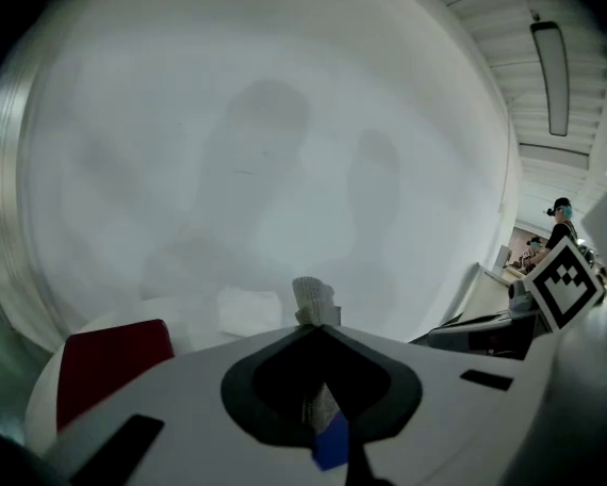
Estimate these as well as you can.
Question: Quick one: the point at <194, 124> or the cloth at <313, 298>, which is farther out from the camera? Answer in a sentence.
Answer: The point at <194, 124> is the farther one.

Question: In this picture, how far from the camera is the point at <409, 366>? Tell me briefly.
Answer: Maybe 47 mm.

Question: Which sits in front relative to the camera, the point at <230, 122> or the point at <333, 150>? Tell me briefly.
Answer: The point at <230, 122>, it seems.

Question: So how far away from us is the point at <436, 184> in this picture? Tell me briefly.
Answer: 504 mm or so.

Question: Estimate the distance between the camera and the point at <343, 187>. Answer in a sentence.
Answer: It's roughly 406 mm from the lens.

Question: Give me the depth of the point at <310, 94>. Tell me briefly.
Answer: 305 mm.

